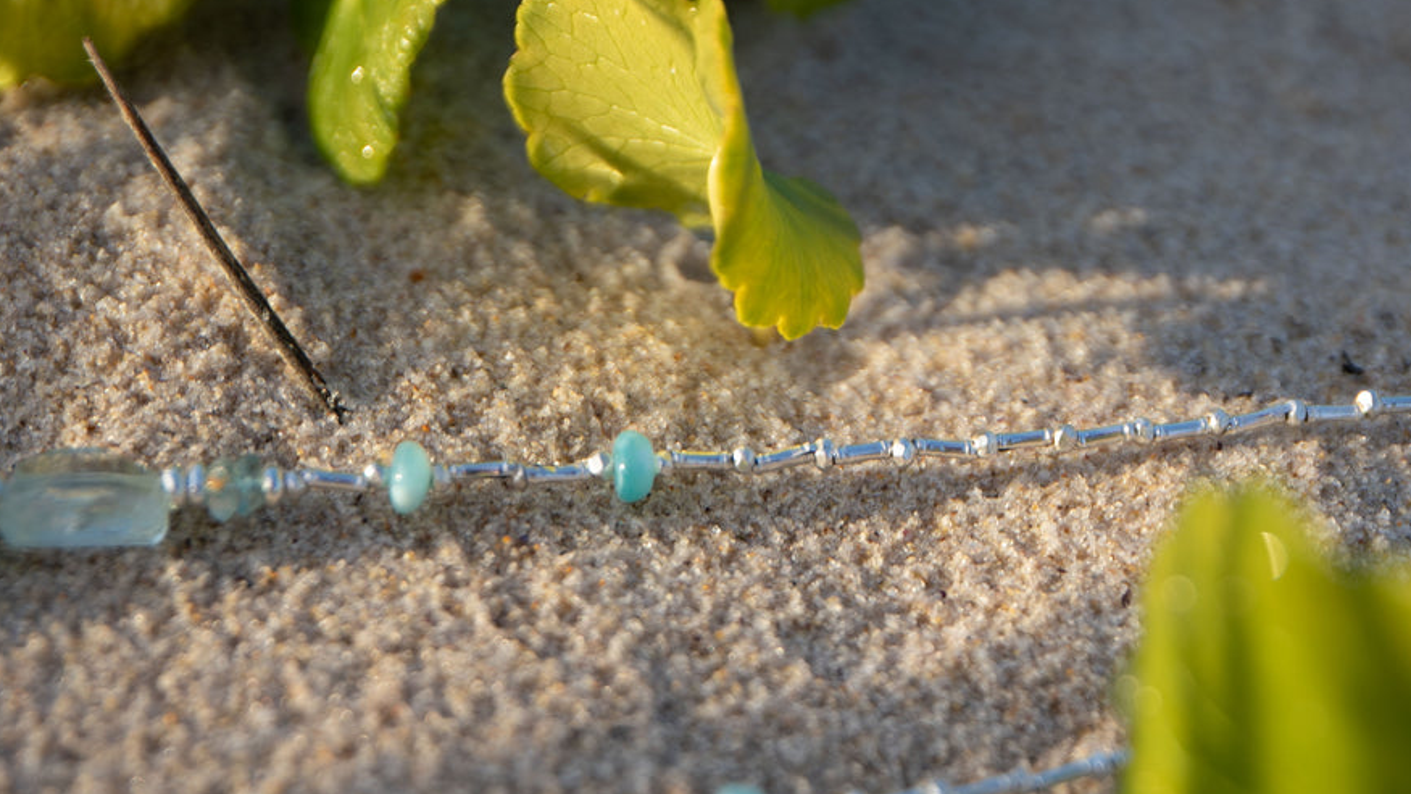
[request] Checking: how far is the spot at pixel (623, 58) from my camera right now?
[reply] 14.5 centimeters
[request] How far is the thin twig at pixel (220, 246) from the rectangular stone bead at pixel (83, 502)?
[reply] 2.4 centimeters
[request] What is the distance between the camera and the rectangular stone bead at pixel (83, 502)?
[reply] 13.4 centimeters
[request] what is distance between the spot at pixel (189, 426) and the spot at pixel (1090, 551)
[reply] 7.1 centimeters
